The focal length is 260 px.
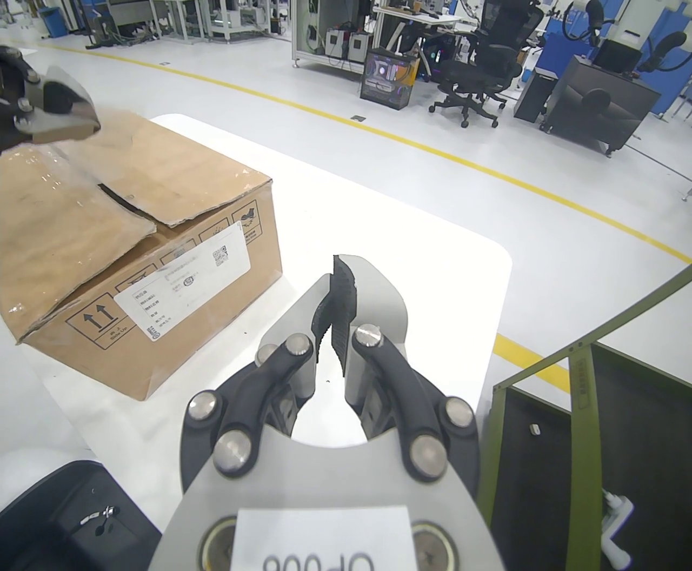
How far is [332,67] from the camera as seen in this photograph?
3242mm

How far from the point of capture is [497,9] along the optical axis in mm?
2280

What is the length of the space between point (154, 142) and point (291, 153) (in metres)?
1.691

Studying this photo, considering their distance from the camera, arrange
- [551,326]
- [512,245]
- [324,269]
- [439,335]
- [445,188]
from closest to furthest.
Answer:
[439,335]
[324,269]
[551,326]
[512,245]
[445,188]

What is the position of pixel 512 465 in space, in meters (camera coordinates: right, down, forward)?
(0.507, 0.522, 0.669)

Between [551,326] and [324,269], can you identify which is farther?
[551,326]

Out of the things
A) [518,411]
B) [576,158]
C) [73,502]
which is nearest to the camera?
[73,502]

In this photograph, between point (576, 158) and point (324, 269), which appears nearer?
point (324, 269)

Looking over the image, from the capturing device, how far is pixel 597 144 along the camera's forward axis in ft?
8.347

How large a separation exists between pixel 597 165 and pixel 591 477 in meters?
3.119

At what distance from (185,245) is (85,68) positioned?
184.05 inches

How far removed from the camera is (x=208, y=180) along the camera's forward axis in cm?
26.2

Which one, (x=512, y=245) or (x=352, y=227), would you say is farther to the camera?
(x=512, y=245)

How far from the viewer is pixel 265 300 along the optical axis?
1.234 ft

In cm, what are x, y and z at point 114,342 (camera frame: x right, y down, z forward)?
(-18.5, 5.5, 21.8)

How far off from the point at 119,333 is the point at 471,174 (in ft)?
7.200

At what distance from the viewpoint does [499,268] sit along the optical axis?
0.440m

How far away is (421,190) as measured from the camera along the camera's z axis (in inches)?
66.17

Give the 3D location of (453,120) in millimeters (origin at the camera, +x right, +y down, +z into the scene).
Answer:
(1211, -1561, 2464)

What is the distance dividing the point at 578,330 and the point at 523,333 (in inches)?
12.19

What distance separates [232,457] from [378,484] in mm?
32

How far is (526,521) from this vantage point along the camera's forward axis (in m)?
0.589

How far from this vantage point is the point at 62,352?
184mm
